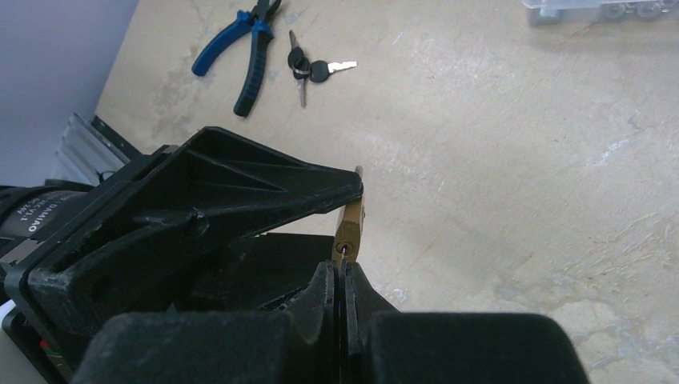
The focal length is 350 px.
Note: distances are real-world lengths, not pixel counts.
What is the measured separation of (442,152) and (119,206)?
0.826 feet

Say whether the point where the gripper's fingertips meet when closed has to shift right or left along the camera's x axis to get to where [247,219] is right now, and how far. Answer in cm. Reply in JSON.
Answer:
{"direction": "left", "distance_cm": 3.6}

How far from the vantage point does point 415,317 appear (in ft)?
0.113

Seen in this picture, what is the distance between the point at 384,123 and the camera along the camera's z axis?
0.333m

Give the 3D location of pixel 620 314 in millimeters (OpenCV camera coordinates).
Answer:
(189, 81, 236)

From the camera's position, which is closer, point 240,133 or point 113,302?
point 113,302

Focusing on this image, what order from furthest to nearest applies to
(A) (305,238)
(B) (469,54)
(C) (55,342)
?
(B) (469,54) → (A) (305,238) → (C) (55,342)

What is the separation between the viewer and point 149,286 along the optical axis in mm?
113

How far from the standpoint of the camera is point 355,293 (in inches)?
3.79

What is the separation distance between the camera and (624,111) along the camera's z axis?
9.72 inches

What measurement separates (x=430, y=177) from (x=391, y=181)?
0.036m

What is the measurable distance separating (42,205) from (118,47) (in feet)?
1.900

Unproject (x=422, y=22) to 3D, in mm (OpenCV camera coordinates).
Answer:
(72, -164, 326)

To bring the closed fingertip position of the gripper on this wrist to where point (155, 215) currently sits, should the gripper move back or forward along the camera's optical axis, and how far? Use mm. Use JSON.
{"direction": "back", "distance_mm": 30}

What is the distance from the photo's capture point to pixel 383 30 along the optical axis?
344 mm

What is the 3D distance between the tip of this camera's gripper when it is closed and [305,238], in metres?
0.051

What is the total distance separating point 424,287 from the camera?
299 mm

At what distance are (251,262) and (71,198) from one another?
0.081 m

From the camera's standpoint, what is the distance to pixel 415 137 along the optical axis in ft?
1.041

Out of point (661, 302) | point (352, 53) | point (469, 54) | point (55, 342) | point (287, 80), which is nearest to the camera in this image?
point (55, 342)

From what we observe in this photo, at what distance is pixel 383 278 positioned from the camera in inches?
12.49

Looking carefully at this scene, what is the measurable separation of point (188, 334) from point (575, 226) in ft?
0.943

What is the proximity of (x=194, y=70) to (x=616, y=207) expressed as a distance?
1.542ft

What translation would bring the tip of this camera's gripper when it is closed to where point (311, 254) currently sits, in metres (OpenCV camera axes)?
(-0.017, 0.004, 0.037)

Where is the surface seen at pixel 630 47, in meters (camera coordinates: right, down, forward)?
(0.207, -0.109, 0.250)

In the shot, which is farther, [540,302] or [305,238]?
[540,302]

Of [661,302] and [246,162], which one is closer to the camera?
[246,162]
